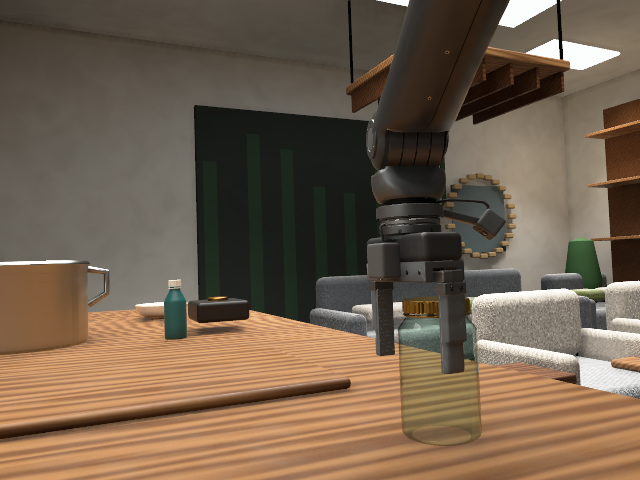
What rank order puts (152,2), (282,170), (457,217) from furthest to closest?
(282,170) → (152,2) → (457,217)

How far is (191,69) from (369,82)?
2.256m

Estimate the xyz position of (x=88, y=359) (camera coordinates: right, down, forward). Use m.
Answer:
(-0.510, 0.263, 1.162)

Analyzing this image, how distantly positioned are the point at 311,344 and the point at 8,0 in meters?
4.962

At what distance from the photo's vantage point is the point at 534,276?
7.643 meters

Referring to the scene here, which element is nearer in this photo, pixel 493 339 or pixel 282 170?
pixel 493 339

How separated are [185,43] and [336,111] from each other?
1.903m

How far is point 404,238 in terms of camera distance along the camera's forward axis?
0.523 m

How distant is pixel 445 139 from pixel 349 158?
5998 millimetres

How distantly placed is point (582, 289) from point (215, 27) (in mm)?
4958

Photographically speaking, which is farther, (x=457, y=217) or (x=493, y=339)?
(x=493, y=339)

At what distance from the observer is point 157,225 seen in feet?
18.081

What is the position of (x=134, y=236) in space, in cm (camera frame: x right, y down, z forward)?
(-190.3, -3.6, 541.1)

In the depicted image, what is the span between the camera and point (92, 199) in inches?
207.36

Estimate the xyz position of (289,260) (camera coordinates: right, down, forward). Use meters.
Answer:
(-0.351, 0.236, 6.064)

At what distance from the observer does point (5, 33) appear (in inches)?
198.09

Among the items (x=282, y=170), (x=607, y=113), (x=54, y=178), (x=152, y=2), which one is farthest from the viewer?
(x=607, y=113)

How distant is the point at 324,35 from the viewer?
560.3 centimetres

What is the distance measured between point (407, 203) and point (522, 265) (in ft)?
24.883

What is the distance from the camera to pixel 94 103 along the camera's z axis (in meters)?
5.323

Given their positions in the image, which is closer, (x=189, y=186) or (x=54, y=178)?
(x=54, y=178)

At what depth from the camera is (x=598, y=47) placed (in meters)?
6.185

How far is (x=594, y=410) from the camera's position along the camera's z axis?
2.145 ft
